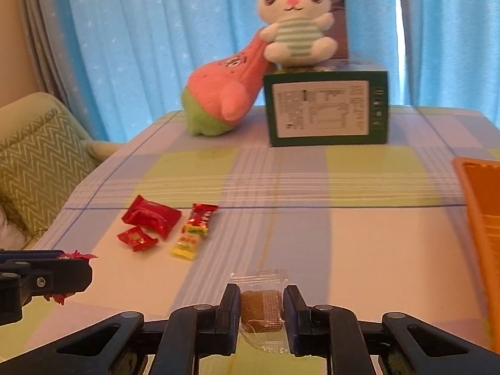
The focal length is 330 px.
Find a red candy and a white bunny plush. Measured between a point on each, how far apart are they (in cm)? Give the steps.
Red candy: at (152, 216), depth ≈ 39.0 cm
White bunny plush: at (295, 8), depth ≈ 46.0 cm
Offset in the image plane ≈ 38.2 cm
Depth offset = 46.0 − 39.0 = 7.0 cm
Total distance = √(offset in the image plane² + depth offset²) = √(38.2² + 7.0²) = 38.8 cm
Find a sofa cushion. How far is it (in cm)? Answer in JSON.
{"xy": [37, 166], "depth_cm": 98.0}
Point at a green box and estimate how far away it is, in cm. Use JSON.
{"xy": [334, 102], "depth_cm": 50.5}
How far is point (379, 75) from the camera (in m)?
0.47
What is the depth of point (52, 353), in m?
0.06
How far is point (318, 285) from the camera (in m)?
0.31
